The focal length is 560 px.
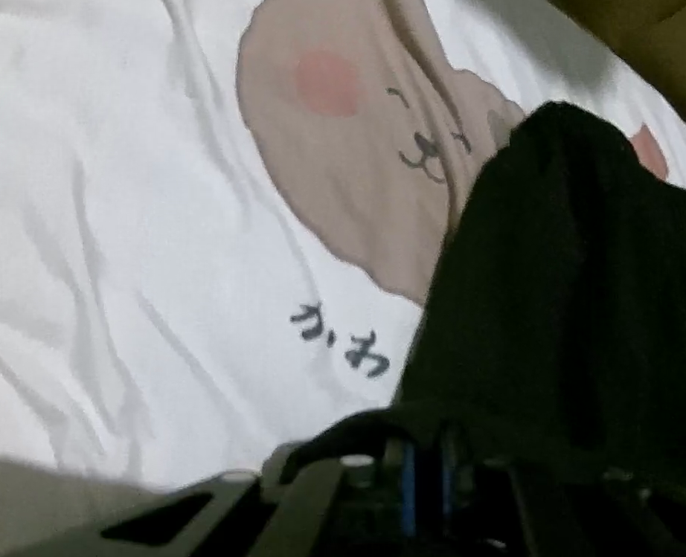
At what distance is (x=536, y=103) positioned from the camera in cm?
33.5

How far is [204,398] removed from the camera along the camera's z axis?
0.653ft

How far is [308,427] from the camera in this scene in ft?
0.707

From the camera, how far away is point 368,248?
0.248 m

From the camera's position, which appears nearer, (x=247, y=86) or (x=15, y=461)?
(x=15, y=461)

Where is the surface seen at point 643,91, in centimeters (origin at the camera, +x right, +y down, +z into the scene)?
(25.8, -17.0, 41.3)

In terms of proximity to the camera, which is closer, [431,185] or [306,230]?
[306,230]

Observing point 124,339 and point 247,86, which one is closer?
point 124,339

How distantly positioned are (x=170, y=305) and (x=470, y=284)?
133 mm

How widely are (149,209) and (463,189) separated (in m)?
0.155

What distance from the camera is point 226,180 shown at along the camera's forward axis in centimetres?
22.3

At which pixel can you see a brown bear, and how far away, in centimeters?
[352, 131], 25.8 centimeters

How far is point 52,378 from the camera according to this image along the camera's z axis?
0.570ft

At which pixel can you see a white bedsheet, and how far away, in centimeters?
(91, 154), 19.8 centimeters

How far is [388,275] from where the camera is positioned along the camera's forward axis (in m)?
0.250

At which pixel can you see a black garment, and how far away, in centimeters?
(575, 288), 26.8 centimeters

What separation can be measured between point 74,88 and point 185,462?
0.507 feet

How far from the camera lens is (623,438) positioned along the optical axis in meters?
0.250

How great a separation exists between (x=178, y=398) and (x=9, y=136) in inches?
4.86

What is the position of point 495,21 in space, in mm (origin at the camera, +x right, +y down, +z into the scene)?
(100, -179, 340)
